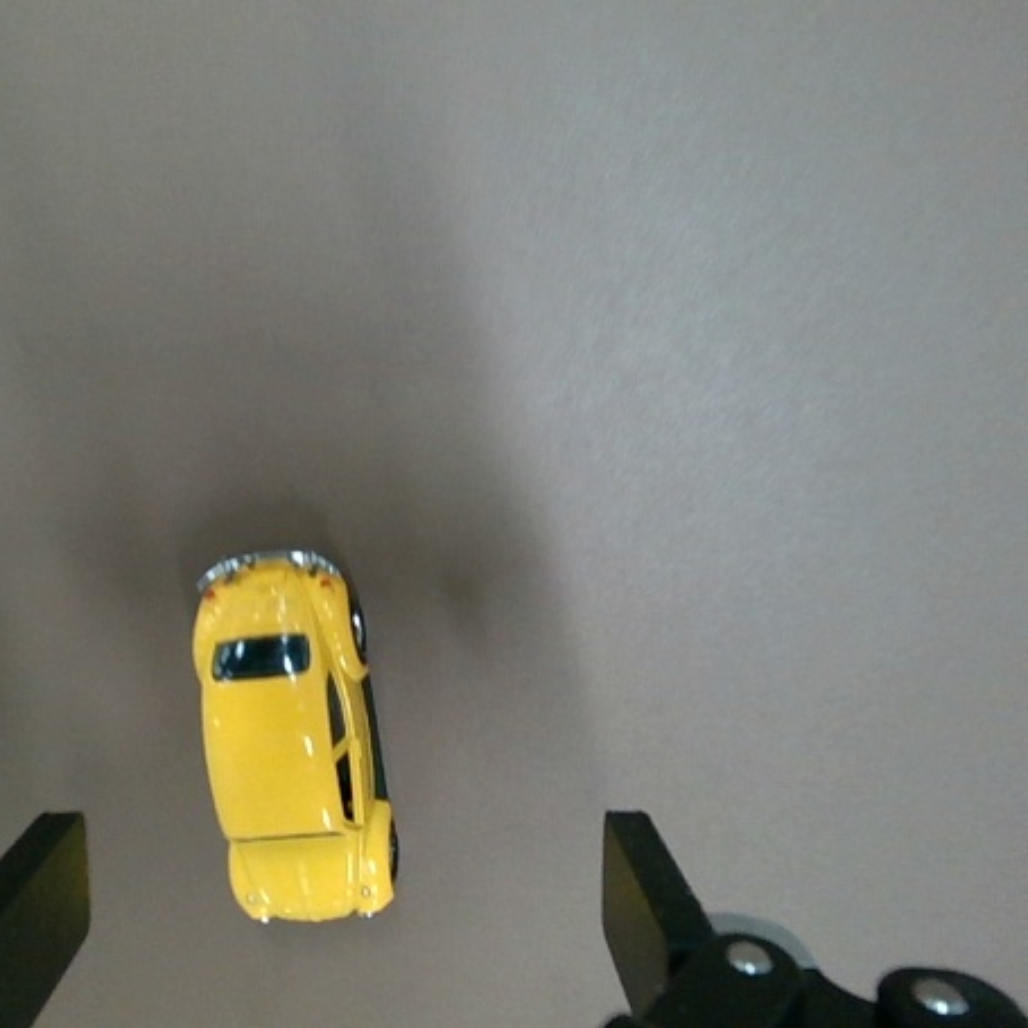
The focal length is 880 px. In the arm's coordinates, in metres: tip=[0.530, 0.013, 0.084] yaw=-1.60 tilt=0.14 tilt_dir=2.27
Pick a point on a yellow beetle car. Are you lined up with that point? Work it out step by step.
Yellow beetle car: at (292, 737)
Spot straight below the gripper: (401, 653)
Gap right in the image: about -0.024 m
Gap up in the image: about -0.010 m
Image right, in the arm's axes = (cos(yaw), sin(yaw)) = (cos(-1.60), sin(-1.60)) = (-0.029, -1.000)
Image up, in the arm's axes = (-sin(yaw), cos(yaw)) = (1.000, -0.029)
Move = gap right * image right + gap up * image up = -0.024 * (-0.029, -1.000) + (-0.010) * (1.000, -0.029) = (-0.009, 0.024) m
Goal = tip + move = (0.530, 0.013) + (-0.009, 0.024) = (0.521, 0.037) m
Distance to move = sqrt((-0.009)^2 + 0.024^2) = 0.026 m
Lined up (within 0.02 m)? 0.026 >= 0.02, so no
